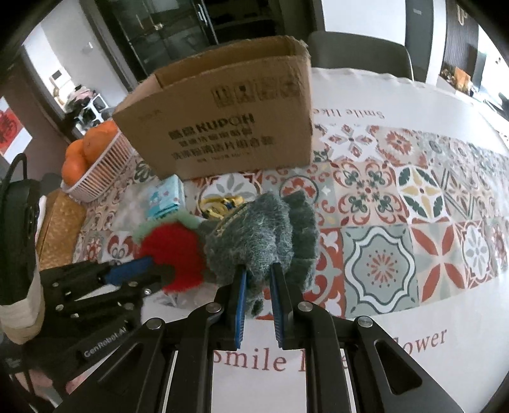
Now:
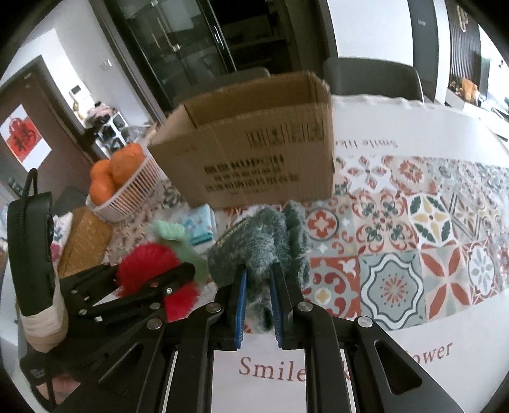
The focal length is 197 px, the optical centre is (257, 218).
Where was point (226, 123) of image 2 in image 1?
[188, 80]
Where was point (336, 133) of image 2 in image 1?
[316, 101]
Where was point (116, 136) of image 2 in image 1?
[96, 118]
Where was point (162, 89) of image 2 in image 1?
[143, 69]
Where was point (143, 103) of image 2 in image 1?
[124, 83]
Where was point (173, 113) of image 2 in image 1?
[143, 82]
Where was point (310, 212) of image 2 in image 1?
[287, 179]
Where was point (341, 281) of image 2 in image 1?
[322, 256]
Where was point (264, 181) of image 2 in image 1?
[234, 145]
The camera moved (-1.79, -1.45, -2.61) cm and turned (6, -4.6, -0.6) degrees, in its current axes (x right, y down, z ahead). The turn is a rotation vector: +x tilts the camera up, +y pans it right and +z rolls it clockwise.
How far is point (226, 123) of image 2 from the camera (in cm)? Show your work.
Match in image 1: (188, 80)
Lens distortion: too large to triangulate
Estimated depth: about 18.5 cm
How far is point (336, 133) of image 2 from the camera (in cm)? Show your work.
Match in image 1: (316, 101)
Lens distortion: too large to triangulate
Estimated depth: about 36.5 cm
